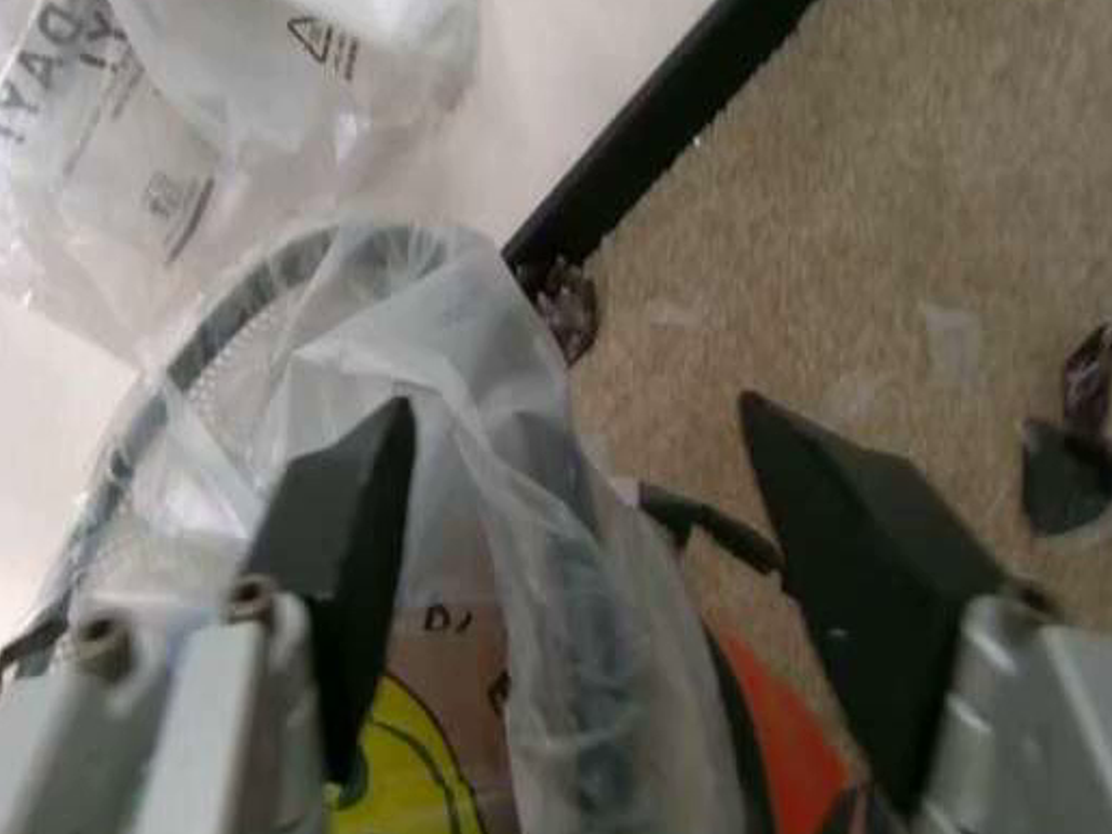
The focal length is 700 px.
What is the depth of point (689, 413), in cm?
41.3
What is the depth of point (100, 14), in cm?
30.1
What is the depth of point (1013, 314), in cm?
31.8
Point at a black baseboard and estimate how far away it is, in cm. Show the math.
Pixel: (590, 197)
Opposite edges: (662, 62), (717, 111)
Apparent size = √((717 - 662)² + (111 - 62)²) = 74 px
Actual size ≈ 4.7 cm
Depth = focal length · actual size / apparent size = 700 · 4.7 / 74 = 44.5 cm
